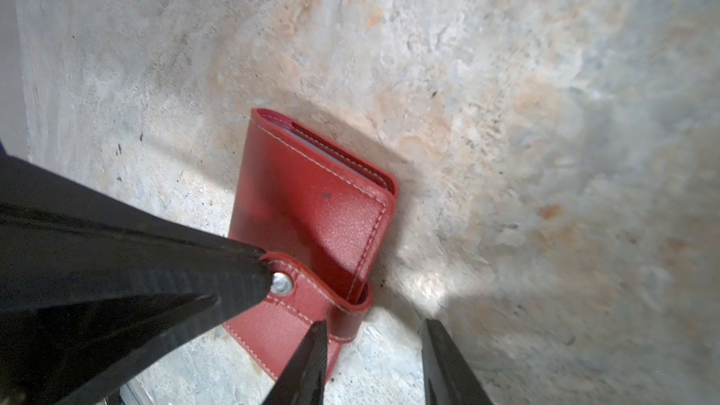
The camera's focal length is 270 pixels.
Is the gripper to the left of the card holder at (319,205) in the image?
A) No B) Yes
A)
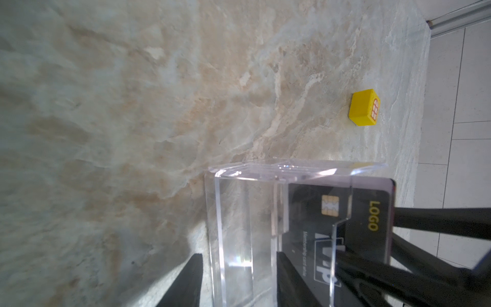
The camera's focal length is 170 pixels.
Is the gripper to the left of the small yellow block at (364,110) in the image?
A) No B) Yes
B)
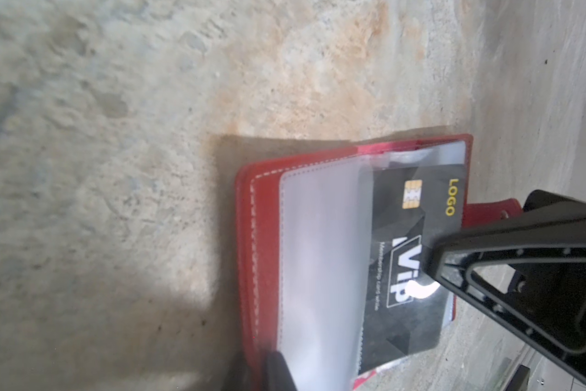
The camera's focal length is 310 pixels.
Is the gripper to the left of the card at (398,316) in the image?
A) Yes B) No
A)
